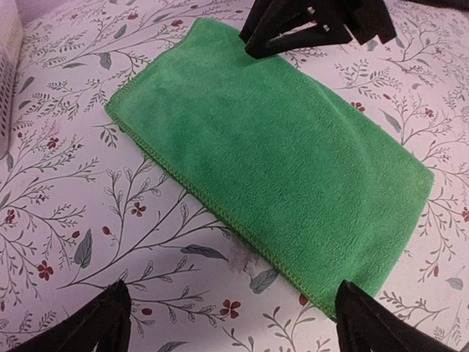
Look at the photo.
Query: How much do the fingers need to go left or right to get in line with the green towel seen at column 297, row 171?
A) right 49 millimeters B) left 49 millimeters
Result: A) right 49 millimeters
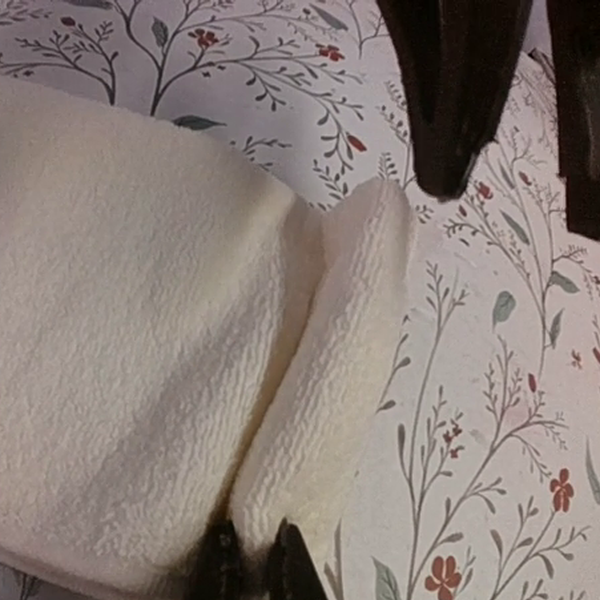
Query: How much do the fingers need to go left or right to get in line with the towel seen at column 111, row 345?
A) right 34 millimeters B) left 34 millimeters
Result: B) left 34 millimeters
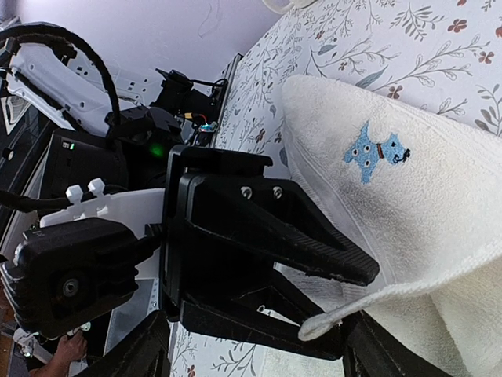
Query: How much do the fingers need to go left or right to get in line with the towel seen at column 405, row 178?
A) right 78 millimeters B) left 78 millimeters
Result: A) right 78 millimeters
